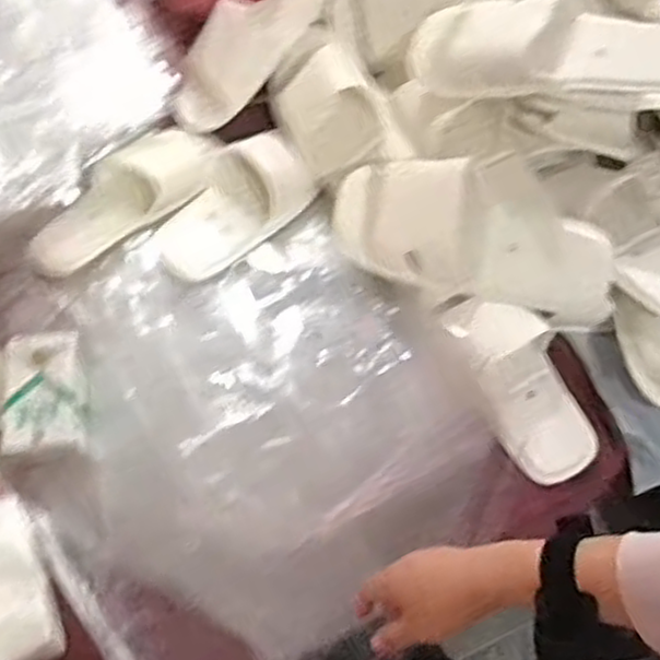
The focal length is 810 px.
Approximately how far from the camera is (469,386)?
0.765 meters

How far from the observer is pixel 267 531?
2.353ft

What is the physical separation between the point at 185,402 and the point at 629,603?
0.433 m

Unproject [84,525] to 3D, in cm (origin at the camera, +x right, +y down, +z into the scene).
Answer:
(-21.7, 17.2, 71.1)

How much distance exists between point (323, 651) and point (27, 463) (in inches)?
11.92

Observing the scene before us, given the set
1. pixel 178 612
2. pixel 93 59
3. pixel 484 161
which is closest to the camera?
pixel 178 612

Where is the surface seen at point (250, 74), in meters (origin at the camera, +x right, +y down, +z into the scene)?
(-0.086, -0.277, 0.871)

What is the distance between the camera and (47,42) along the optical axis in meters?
0.839

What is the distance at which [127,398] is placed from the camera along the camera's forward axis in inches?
29.29

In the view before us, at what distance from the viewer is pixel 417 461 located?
758 mm

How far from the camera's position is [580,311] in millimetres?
764

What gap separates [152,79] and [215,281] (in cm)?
24.1

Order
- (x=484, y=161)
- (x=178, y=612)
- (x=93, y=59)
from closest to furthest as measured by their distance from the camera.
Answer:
(x=178, y=612), (x=484, y=161), (x=93, y=59)

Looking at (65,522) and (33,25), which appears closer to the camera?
(65,522)

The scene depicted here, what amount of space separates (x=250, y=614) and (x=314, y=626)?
5.7cm

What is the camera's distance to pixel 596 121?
81.0 centimetres

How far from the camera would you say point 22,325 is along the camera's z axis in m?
0.796

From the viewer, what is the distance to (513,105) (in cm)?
78.6

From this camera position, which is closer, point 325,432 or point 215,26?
point 325,432

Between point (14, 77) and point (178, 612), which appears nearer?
point (178, 612)

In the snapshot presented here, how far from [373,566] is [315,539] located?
58 mm

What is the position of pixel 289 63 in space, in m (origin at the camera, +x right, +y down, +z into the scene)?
(-0.044, -0.286, 0.864)

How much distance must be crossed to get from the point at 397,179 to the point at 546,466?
11.91 inches
